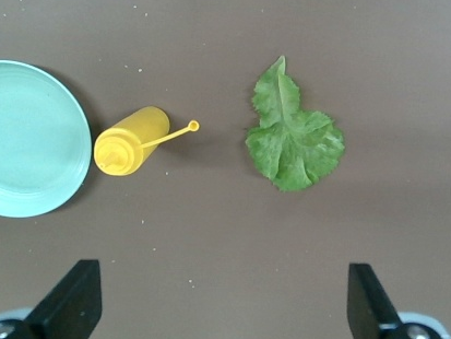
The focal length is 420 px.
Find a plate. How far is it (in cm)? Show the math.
Location: (9, 133)
Opposite edges: (9, 61), (9, 215)
Size in the image = 215 - 61 = 154 px
Physical size: about 19.6 cm
Distance = focal length * physical size / size in the image = 420 * 19.6 / 154 = 53.5 cm
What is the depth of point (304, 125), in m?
0.532
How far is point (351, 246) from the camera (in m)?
0.575
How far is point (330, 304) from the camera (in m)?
0.590
